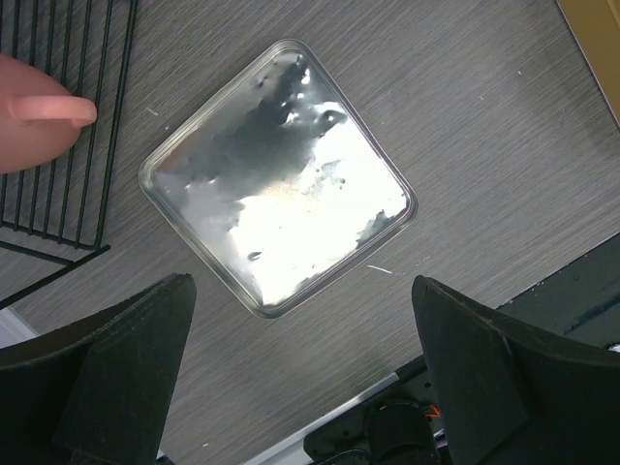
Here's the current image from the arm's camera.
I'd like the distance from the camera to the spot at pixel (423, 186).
About 33.1 centimeters.

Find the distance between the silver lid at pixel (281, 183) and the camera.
Roughly 33.3 centimeters.

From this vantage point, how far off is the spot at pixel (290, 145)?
32.4 centimeters or so.

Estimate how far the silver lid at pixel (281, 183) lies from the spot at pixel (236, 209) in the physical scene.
Best guess: 4.7 centimeters.

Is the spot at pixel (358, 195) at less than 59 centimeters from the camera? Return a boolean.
true

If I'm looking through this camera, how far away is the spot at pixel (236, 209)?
Estimated at 34.0 centimeters.

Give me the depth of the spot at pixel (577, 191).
Roughly 32.9 centimeters.

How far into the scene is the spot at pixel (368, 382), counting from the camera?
Estimated at 38.7 centimeters.

